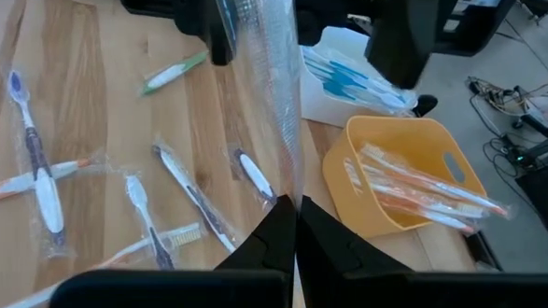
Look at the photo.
Comparing point (529, 188) with point (75, 21), the object at greater depth is point (529, 188).
The z-distance from the camera to point (544, 63) is 395 centimeters.
From point (188, 198) to point (75, 21) it is 27 centimeters.
The image puts point (10, 14) at a depth of 33 centimeters.
Going straight from point (10, 14) to point (468, 129) covers 284 centimeters.
Of the pair point (468, 129) and point (188, 198), the one farther out is point (468, 129).
Judging by eye, point (353, 174) is 35 centimeters from the camera.
